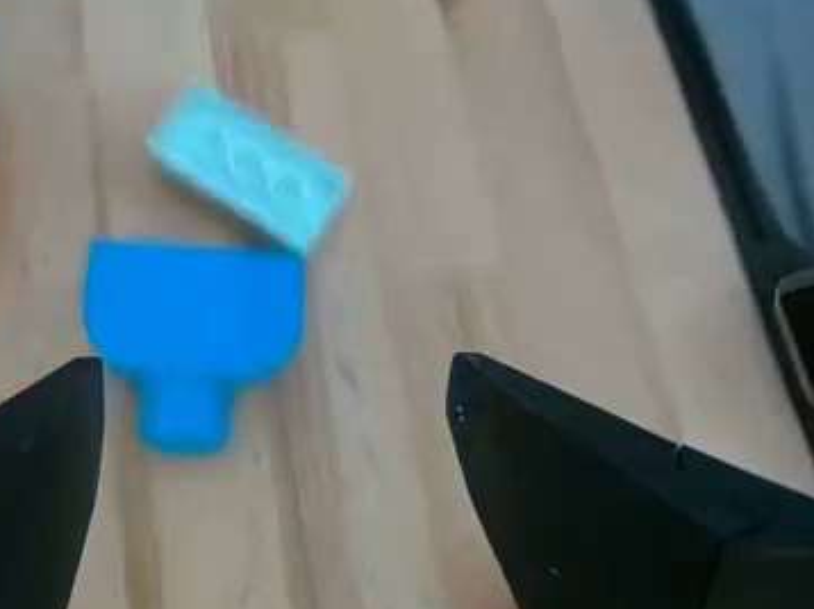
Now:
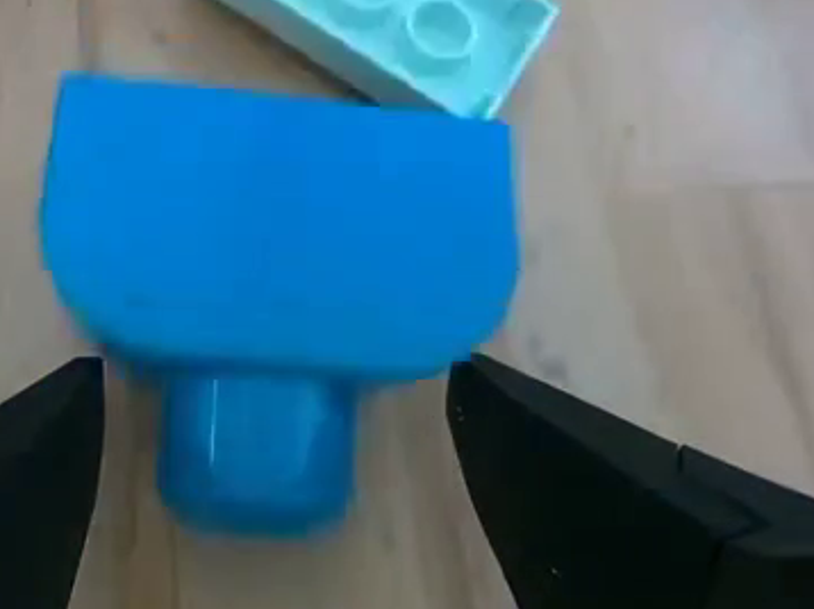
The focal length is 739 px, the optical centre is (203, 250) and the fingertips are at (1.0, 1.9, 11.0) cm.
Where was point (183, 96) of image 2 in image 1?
[152, 252]
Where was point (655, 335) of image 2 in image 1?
[405, 358]
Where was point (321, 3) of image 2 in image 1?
[227, 181]
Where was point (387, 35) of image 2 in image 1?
[261, 198]
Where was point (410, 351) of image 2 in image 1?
[249, 368]
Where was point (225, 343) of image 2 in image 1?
[169, 369]
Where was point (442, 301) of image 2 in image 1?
[265, 345]
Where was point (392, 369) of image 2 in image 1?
[242, 377]
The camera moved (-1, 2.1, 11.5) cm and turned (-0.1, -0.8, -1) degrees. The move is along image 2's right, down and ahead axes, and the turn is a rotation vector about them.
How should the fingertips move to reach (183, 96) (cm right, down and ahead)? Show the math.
Match in image 1: (152, 252)
Lens distortion: small
With the camera's turn undone = (152, 252) rotated by (0.1, 0.8, 1) degrees = (162, 250)
Disparity in y = 250 - 96 = 154 px
Pixels from centre = 250 - 250 = 0 px
Depth = (focal length * move down - pixels from centre * move ahead) / disparity = (739 * 2.1 - 0 * 11.5) / 154 = (1551.9 - 0) / 154 = 1551.9 / 154 = 10.1 cm
Right of the camera = (x - centre x) * depth / focal length = (183 - 203) * 10.1 / 739 = -0.3 cm
Down from the camera = (y - centre y) * depth / focal length = (96 - 250) * 10.1 / 739 = -2.1 cm
Offset = (right, down, depth) - fingertips = (-0.3, -2.1, 10.1) - (1.0, 1.9, 11.0) = (-1.3, -4.0, -0.9) cm
Would the fingertips close on that exact spot? no
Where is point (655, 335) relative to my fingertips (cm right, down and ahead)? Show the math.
Match in image 1: (405, 358)
Lens distortion: small
With the camera's turn undone = (405, 358) rotated by (0.1, 0.8, 1) degrees = (414, 361)
Disparity in x = 414 - 655 = -241 px
Pixels from centre = 414 - 203 = 211 px
Depth = (focal length * move right - pixels from centre * move ahead) / disparity = (739 * (-1) - 211 * 11.5) / (-241) = (-739 - 2426.5) / (-241) = -3165.5 / (-241) = 13.1 cm
Right of the camera = (x - centre x) * depth / focal length = (655 - 203) * 13.1 / 739 = 8.0 cm
Down from the camera = (y - centre y) * depth / focal length = (335 - 250) * 13.1 / 739 = 1.5 cm
Offset = (right, down, depth) - fingertips = (8.0, 1.5, 13.1) - (1.0, 1.9, 11.0) = (7.0, -0.4, 2.1) cm
Would the fingertips close on that exact spot? no
